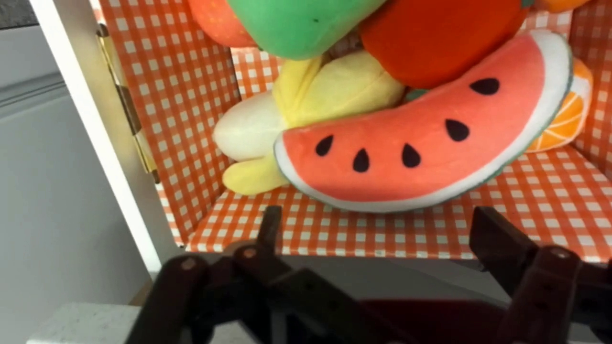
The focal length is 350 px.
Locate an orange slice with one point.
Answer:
(562, 121)

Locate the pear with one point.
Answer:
[306,26]

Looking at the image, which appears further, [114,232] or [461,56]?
[114,232]

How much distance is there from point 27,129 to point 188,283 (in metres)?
0.261

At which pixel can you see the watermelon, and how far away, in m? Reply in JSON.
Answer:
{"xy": [420, 158], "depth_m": 0.161}

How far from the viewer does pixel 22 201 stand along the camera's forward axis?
0.267m

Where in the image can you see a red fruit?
(444, 43)

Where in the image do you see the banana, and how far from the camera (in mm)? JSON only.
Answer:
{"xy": [348, 91], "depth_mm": 195}

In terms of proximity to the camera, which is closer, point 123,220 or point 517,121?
point 517,121

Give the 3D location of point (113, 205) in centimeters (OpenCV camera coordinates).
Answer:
(-19.5, 3.3, 35.2)

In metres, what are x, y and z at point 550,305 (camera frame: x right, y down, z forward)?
(0.059, 0.032, 0.085)

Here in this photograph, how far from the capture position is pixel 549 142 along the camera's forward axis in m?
0.211

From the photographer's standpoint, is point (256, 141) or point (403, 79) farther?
point (256, 141)

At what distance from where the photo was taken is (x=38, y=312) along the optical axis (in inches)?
10.91

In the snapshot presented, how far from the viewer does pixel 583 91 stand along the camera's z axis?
0.195m

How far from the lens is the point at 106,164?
213 millimetres

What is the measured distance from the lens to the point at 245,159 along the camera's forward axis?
0.242 meters

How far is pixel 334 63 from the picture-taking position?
20.3 cm

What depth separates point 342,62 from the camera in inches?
7.89

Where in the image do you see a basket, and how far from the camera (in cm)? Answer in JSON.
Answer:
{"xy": [174, 119], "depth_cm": 21.0}

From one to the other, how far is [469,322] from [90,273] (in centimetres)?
34.2

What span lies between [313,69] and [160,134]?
0.095 metres

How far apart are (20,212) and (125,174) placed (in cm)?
12.2
